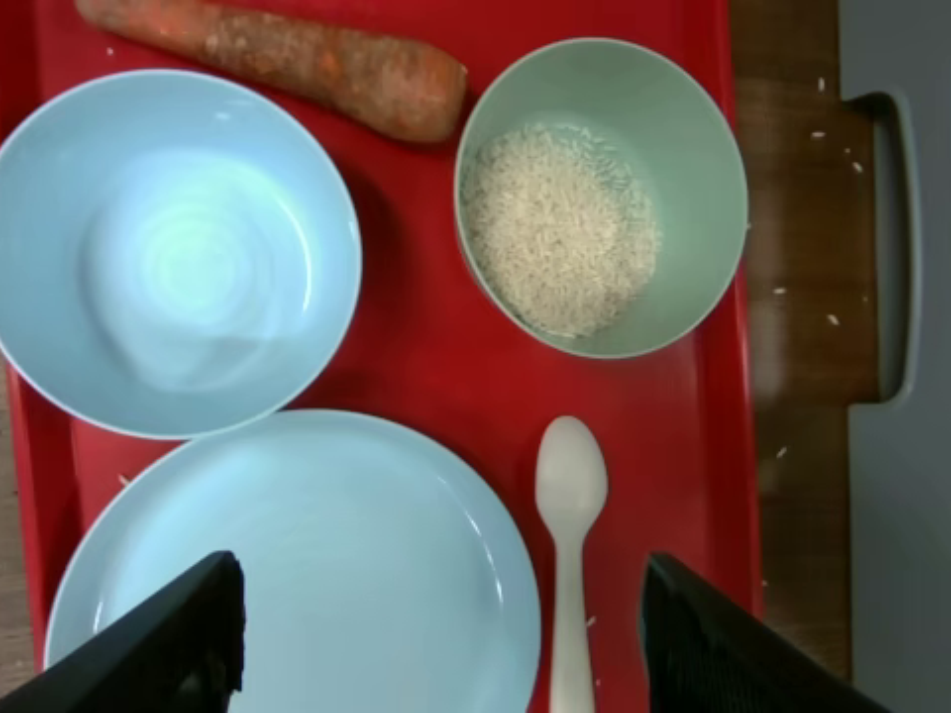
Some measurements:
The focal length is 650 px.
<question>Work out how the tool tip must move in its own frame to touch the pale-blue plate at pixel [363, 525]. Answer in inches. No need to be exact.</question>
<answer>1 in left / 4 in down / 5 in forward</answer>
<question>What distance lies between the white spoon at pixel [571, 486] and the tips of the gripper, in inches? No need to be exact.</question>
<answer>8 in</answer>
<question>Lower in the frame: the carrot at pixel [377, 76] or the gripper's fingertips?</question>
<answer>The gripper's fingertips</answer>
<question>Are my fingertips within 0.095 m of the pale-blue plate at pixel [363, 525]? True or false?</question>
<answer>False</answer>
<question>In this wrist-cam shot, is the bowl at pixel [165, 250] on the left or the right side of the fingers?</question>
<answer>Left</answer>
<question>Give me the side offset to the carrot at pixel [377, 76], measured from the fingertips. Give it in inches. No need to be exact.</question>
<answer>1 in left</answer>
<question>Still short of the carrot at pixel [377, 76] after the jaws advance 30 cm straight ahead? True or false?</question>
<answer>False</answer>
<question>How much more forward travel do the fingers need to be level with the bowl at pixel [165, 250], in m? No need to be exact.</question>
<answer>0.17 m</answer>
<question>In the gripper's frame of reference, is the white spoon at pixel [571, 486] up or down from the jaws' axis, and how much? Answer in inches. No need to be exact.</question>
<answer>4 in down</answer>
